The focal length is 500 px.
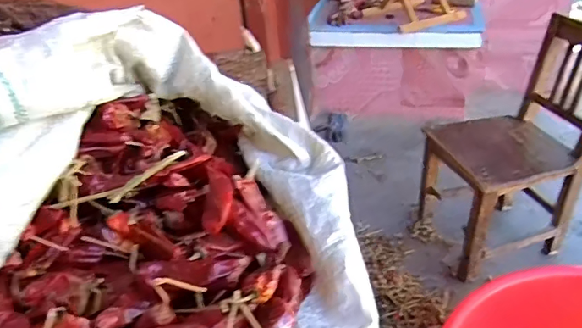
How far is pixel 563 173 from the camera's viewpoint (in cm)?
101.4

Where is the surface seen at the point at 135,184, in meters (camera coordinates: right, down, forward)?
(-0.147, 0.019, 0.485)

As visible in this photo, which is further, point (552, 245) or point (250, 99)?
point (552, 245)

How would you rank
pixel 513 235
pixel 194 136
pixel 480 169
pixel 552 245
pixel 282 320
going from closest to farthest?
pixel 282 320, pixel 194 136, pixel 480 169, pixel 552 245, pixel 513 235

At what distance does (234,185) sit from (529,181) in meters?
0.765

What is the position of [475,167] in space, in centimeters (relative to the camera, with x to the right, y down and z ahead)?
(39.8, 0.7, 106.6)

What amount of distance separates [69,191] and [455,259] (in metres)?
1.037

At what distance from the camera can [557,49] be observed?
105.1 centimetres

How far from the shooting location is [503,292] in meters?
1.016

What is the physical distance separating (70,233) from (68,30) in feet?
0.599

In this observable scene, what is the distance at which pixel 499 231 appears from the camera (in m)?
1.363

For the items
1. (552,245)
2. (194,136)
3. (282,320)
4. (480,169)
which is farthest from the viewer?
(552,245)

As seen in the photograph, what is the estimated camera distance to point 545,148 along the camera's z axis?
3.544 ft

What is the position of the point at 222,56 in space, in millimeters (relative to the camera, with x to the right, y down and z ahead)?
(-138, -215, 1012)

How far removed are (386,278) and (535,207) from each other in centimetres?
45.0

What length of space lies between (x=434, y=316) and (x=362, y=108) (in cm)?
89.4

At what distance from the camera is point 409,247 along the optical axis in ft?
4.409

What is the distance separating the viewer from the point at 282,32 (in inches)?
63.75

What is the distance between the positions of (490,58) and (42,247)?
61.64 inches

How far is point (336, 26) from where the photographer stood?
1627 mm

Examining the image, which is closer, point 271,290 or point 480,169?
point 271,290

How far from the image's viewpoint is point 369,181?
5.292ft

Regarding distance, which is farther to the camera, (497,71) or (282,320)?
(497,71)
